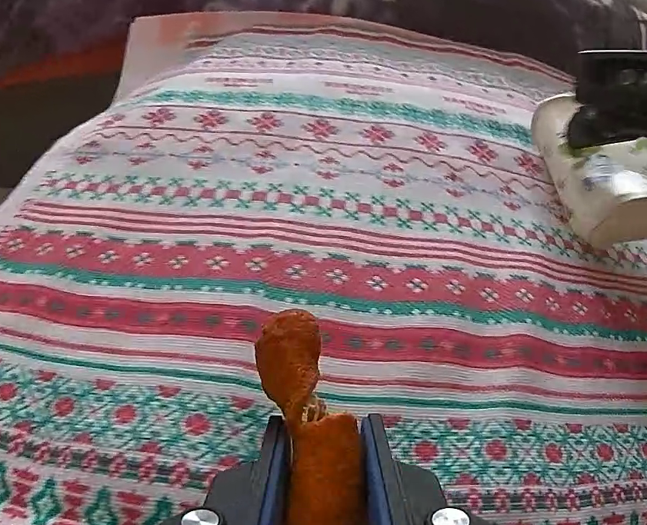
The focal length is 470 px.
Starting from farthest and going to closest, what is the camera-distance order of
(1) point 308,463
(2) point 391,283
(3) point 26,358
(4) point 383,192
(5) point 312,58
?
1. (5) point 312,58
2. (4) point 383,192
3. (2) point 391,283
4. (3) point 26,358
5. (1) point 308,463

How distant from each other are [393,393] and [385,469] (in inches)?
1.96

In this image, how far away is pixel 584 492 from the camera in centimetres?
11.8

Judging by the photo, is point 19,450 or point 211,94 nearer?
point 19,450

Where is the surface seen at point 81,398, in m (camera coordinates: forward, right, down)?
(0.125, -0.073, 0.039)

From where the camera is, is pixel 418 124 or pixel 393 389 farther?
pixel 418 124

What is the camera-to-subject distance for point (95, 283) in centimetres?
15.7

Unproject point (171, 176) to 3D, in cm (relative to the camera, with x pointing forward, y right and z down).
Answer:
(20.6, -6.9, -4.0)

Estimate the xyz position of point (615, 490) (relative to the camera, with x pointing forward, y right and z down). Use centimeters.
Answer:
(11.8, 9.5, 7.1)

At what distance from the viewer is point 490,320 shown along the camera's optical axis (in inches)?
6.44

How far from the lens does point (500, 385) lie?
0.474 feet

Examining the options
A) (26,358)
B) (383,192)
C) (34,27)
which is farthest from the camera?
(34,27)

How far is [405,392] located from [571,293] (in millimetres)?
93

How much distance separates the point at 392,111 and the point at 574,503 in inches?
8.37

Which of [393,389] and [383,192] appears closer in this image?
[393,389]

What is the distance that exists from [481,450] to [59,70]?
0.554 m

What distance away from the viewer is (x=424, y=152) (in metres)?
0.232

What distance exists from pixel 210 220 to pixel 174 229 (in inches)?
0.58

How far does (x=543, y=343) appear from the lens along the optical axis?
0.522 feet

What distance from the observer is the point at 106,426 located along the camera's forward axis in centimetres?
11.9

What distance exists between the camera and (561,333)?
164 millimetres

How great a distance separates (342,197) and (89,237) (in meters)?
0.107

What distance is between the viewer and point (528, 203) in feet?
0.721
